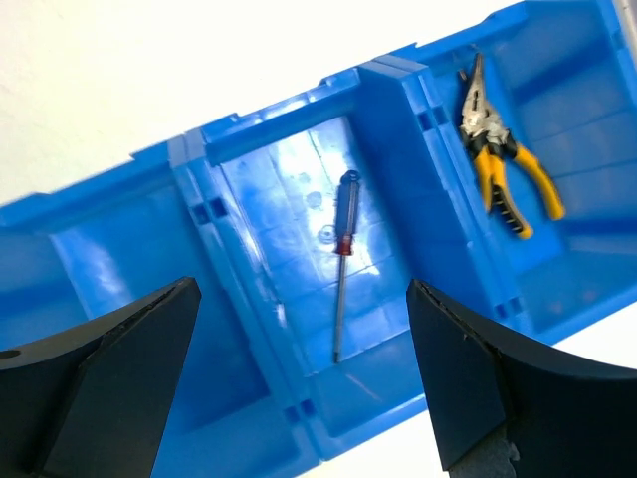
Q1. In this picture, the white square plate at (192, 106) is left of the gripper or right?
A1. can't see any white square plate

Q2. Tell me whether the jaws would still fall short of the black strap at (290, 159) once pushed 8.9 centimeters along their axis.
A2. not found

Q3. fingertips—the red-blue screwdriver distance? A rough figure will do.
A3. ~20 centimeters

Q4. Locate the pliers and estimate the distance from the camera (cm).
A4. (503, 169), 35 centimeters

